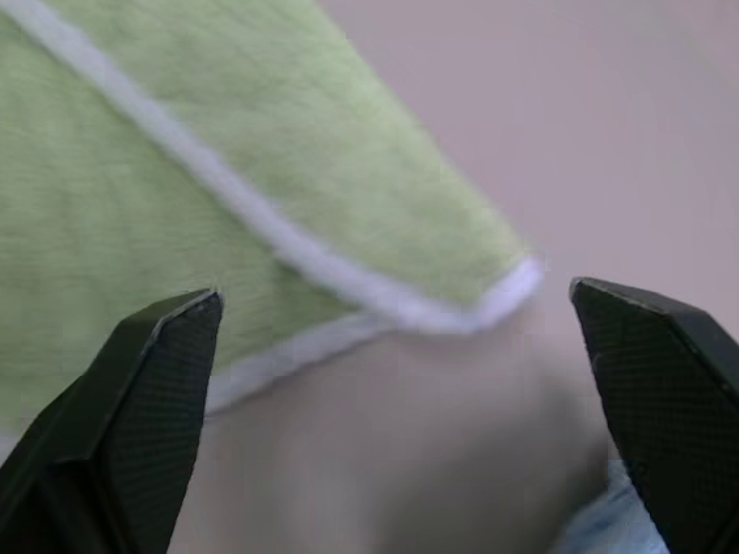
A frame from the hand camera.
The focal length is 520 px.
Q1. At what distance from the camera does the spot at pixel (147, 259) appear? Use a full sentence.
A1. Looking through the camera, the spot at pixel (147, 259) is about 12.5 cm away.

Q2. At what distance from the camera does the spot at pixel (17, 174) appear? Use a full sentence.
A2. The spot at pixel (17, 174) lies at roughly 12.0 cm from the camera.

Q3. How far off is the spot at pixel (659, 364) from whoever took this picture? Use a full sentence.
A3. The spot at pixel (659, 364) is at a depth of 7.6 cm.

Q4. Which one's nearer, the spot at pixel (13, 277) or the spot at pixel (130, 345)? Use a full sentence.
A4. The nearer to the camera, of the spot at pixel (13, 277) and the spot at pixel (130, 345), is the spot at pixel (130, 345).

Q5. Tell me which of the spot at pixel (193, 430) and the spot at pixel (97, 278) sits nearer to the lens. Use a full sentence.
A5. The nearer to the camera, of the spot at pixel (193, 430) and the spot at pixel (97, 278), is the spot at pixel (193, 430).

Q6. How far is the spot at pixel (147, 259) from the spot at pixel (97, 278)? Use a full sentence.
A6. The spot at pixel (97, 278) lies at a distance from the spot at pixel (147, 259) of about 1.2 cm.

